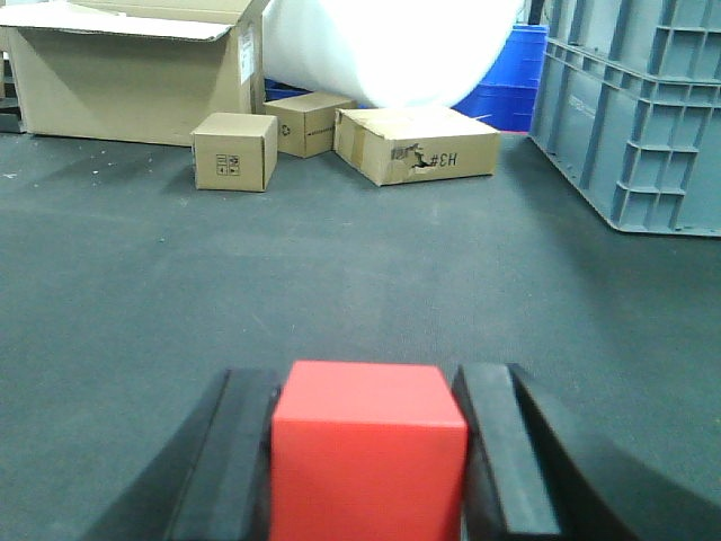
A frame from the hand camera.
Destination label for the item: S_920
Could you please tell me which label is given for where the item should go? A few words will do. Label S_920
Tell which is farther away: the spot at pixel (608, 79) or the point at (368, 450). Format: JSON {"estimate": "spot at pixel (608, 79)"}
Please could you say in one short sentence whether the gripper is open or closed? The gripper is closed on an item.
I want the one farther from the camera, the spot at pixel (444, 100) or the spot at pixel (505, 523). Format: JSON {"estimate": "spot at pixel (444, 100)"}
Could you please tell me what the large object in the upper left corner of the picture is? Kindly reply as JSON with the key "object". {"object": "cardboard box"}
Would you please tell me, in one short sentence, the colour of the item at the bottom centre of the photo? The item at the bottom centre is red.
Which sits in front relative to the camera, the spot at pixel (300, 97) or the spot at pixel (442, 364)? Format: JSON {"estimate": "spot at pixel (442, 364)"}
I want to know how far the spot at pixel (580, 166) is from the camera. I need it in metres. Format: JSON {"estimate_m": 0.974}
